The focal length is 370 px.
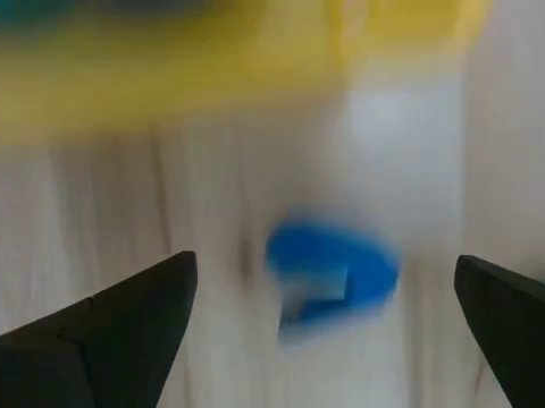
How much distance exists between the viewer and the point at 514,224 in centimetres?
11.4

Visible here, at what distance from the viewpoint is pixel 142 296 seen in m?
0.078

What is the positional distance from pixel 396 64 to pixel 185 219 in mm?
81

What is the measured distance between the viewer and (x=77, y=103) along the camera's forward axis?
115 mm

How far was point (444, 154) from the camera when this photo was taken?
113 millimetres

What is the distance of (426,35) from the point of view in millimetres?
108

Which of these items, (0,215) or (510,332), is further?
(0,215)

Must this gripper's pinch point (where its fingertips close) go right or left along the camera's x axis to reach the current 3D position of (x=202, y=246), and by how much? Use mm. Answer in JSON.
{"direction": "left", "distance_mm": 39}

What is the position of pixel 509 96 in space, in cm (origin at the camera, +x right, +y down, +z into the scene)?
(7.3, -3.3, 10.9)

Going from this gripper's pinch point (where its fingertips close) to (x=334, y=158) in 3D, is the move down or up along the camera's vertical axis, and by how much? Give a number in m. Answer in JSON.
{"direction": "up", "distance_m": 0.034}

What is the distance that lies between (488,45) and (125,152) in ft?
0.380

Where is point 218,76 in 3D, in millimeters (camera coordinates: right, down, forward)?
(-16, -38, 112)

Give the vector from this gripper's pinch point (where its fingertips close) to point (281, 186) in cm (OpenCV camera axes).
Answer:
(-1.4, -2.5, 0.8)

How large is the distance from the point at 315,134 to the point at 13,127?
9.3cm

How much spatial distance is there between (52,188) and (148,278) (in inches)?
2.20

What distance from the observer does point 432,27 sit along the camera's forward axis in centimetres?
10.8

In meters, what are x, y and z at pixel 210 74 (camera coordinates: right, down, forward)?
(-0.018, -0.039, 0.112)

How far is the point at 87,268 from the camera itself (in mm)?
122

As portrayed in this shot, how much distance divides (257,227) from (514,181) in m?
0.083

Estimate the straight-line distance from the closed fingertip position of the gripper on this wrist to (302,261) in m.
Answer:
0.012

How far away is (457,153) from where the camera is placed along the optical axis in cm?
11.2

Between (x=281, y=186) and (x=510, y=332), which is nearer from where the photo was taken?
(x=510, y=332)

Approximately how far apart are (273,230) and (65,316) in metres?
0.064

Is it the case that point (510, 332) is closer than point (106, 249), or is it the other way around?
point (510, 332)

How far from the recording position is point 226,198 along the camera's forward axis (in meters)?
0.117
